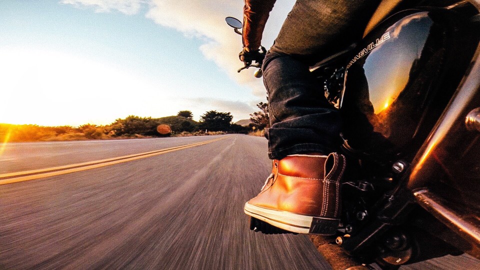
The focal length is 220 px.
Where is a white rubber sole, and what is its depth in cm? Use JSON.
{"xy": [293, 220], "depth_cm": 54.3}
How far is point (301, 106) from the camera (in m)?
0.664
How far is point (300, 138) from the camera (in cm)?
62.5
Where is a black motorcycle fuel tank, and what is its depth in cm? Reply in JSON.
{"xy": [399, 84], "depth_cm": 48.1}
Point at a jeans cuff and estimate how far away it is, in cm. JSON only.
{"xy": [299, 150], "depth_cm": 61.7}
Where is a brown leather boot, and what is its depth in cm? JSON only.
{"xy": [301, 195], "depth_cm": 57.0}
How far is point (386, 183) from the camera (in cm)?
53.3
